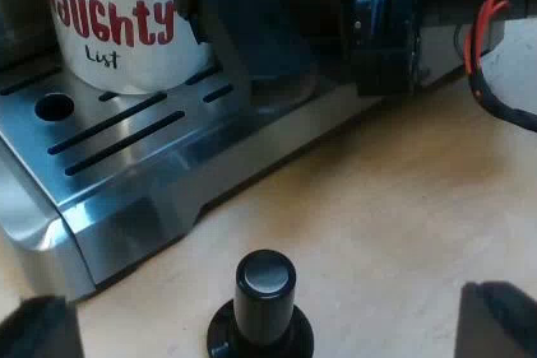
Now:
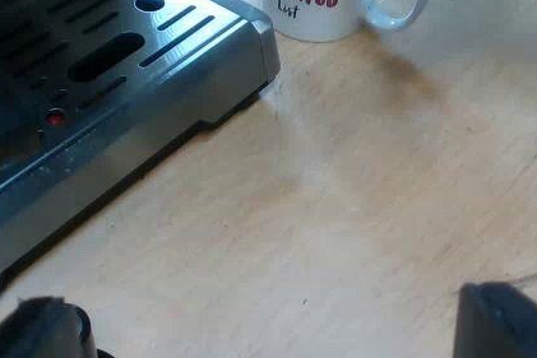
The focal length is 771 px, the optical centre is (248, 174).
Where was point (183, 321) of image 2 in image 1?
[370, 287]
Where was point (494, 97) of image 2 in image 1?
out of view
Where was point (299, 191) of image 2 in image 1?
[506, 173]
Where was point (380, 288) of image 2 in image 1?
out of view
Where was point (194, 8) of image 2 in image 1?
out of view
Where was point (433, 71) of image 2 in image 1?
out of view
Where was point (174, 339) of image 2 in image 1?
[359, 304]
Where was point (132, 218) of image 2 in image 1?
[327, 172]
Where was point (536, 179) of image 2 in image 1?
out of view
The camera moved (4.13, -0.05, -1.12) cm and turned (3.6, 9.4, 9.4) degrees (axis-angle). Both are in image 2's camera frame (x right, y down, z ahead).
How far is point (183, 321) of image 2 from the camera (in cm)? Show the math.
Same point in image 1: (370, 287)
Lens distortion: small
Without the rotation = (370, 287) rotated by (-3.6, -9.4, -9.4) degrees = (264, 324)
Shift in x = 264 − 183 = 81 px
Pixels from centre = 264 − 248 = 16 px
Depth = (focal length × move right − pixels from centre × move ahead) / shift = (771 × 4.13 − 16 × (-1.12)) / 81 = (3184.23 − (-17.92)) / 81 = 3202.15 / 81 = 39.5 cm
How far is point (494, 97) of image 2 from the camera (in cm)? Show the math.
Same point in image 1: out of view, so can't triangulate
Estimated depth ≈ 53.1 cm
